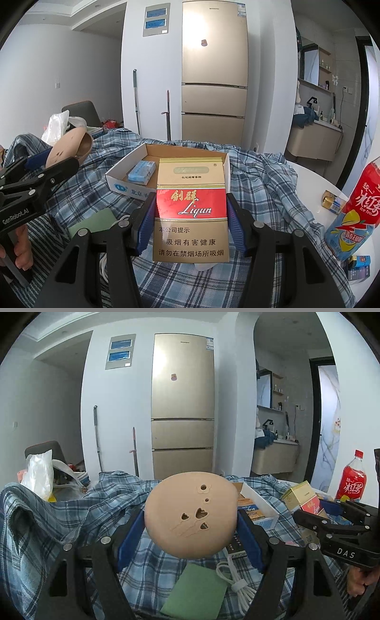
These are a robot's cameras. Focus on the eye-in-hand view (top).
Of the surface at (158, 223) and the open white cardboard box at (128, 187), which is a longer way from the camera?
the open white cardboard box at (128, 187)
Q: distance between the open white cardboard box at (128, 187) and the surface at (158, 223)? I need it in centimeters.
17.8 centimeters
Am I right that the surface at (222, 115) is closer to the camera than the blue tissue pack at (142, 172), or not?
no
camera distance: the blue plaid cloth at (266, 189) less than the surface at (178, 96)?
yes
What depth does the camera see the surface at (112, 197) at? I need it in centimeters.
26.2 centimeters
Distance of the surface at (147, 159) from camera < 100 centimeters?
yes
